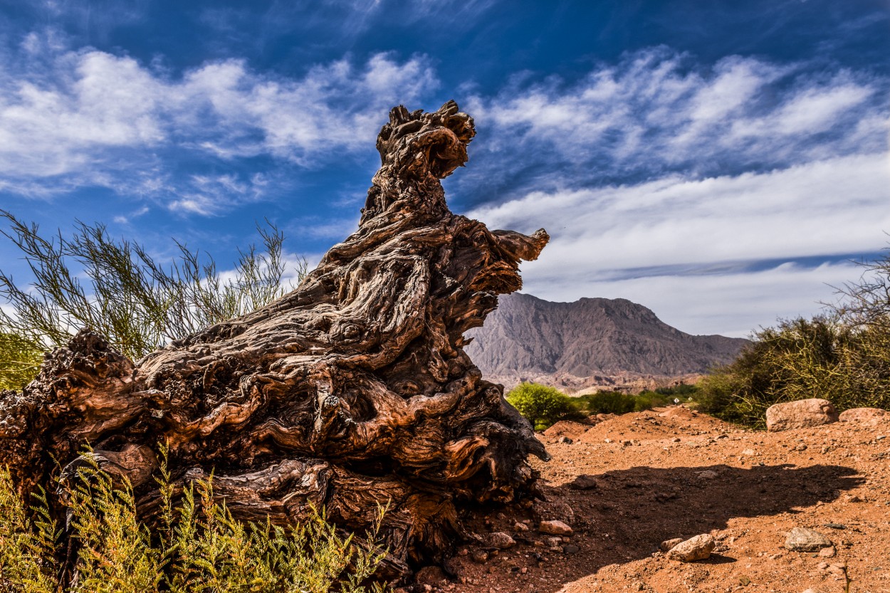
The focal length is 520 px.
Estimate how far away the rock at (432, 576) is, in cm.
515.2
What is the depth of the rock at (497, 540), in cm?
575.4
